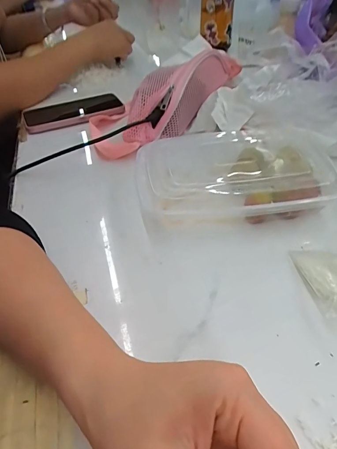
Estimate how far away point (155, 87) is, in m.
0.495
